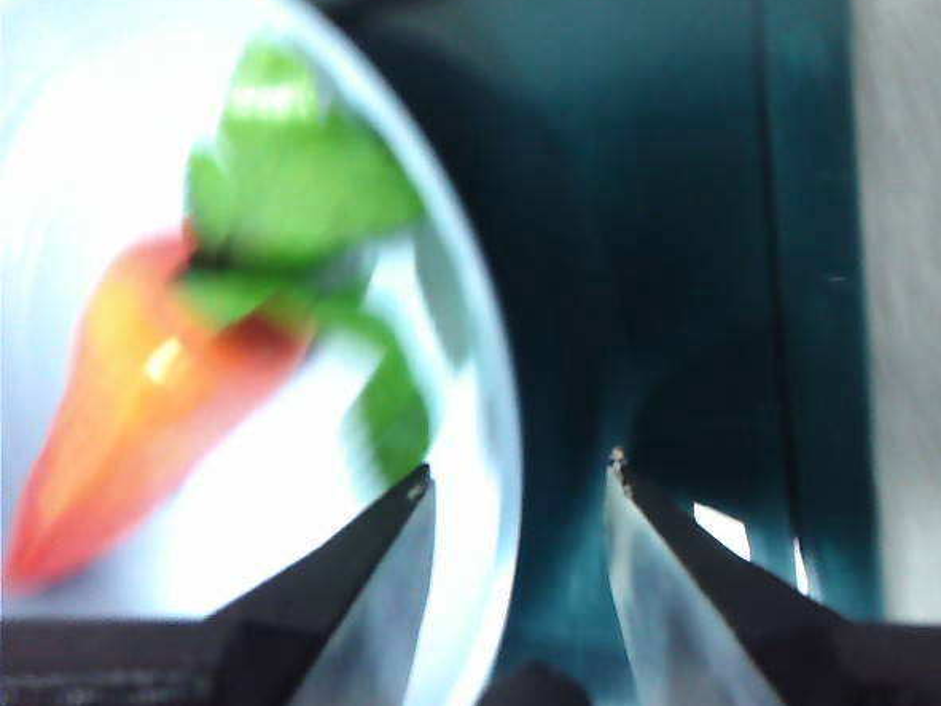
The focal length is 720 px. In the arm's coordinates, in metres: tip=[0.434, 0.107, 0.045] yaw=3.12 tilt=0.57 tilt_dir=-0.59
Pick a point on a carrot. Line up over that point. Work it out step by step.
Carrot: pixel (136, 402)
Going straight down, the gripper lands at: (582, 484)
Gap right in the image: about -0.074 m
Gap up in the image: about 0.016 m
Image right, in the arm's axes = (cos(yaw), sin(yaw)) = (cos(3.12), sin(3.12)) = (-1.000, 0.022)
Image up, in the arm's axes = (-sin(yaw), cos(yaw)) = (-0.022, -1.000)
Move = gap right * image right + gap up * image up = -0.074 * (-1.000, 0.022) + 0.016 * (-0.022, -1.000) = (0.074, -0.018) m
Goal = tip + move = (0.434, 0.107) + (0.074, -0.018) = (0.508, 0.089) m
Length of the move = sqrt(0.074^2 + (-0.018)^2) = 0.076 m
Lined up before moving (within 0.02 m)? 0.076 >= 0.02, so no
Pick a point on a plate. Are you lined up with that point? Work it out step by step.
Plate: pixel (480, 443)
Going straight down, the gripper lands at: (582, 484)
Gap right in the image: about -0.020 m
Gap up in the image: about 0.008 m
Image right, in the arm's axes = (cos(yaw), sin(yaw)) = (cos(3.12), sin(3.12)) = (-1.000, 0.022)
Image up, in the arm's axes = (-sin(yaw), cos(yaw)) = (-0.022, -1.000)
Move = gap right * image right + gap up * image up = -0.020 * (-1.000, 0.022) + 0.008 * (-0.022, -1.000) = (0.020, -0.008) m
Goal = tip + move = (0.434, 0.107) + (0.020, -0.008) = (0.454, 0.099) m
Length of the move = sqrt(0.020^2 + (-0.008)^2) = 0.022 m
Lined up (within 0.02 m)? 0.022 >= 0.02, so no
